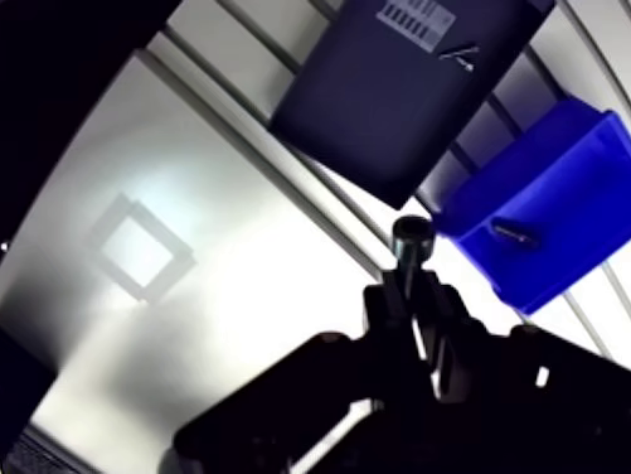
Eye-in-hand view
Operator: Length of the straight line joining the spot at pixel (222, 63) and the black tray at (377, 106)?
Robot: 0.128 meters
Operator: Judging from the image, how far is the blue bin at (571, 208) from the dark bolt at (411, 236)?
Robot: 0.307 meters
Operator: is the spot at pixel (271, 43) closer than 0.8 meters to the camera
Robot: yep
